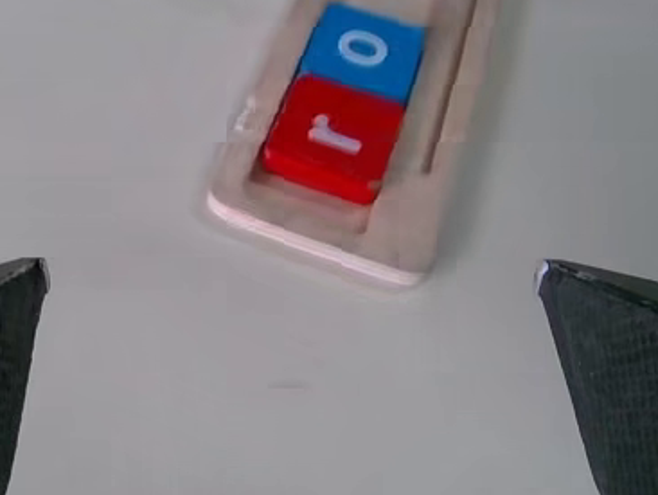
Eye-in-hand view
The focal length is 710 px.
If the robot collected items in top-down order as shown in the photo, which of the red block at pixel (331, 137) or the blue block at pixel (360, 49) would be collected earlier?
Answer:
the blue block
When a scanner sweeps this picture from top to bottom, does it reach the blue block at pixel (360, 49) later than the red block at pixel (331, 137)?
Answer:
no
